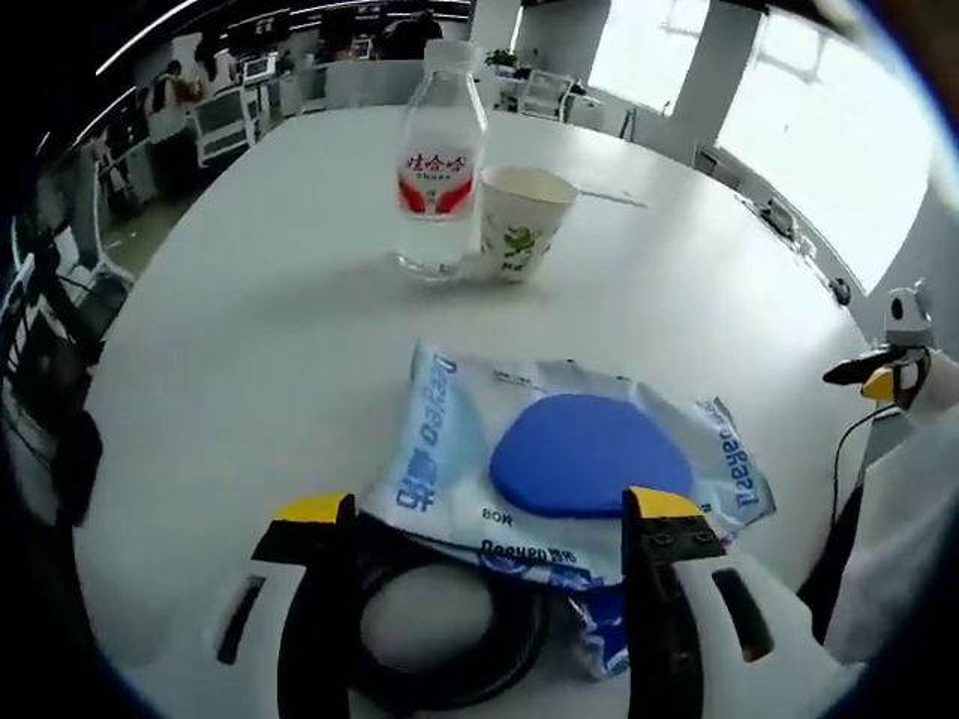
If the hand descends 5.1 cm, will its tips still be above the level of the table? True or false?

False.

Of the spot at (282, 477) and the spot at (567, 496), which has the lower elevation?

spot at (282, 477)

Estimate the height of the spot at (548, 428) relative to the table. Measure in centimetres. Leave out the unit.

2.6

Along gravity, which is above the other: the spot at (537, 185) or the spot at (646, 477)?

spot at (537, 185)

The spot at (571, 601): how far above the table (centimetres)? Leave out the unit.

3.7

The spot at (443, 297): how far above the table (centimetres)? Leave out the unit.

0.0

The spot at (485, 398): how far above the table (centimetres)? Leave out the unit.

1.8

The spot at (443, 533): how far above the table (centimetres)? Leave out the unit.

3.8

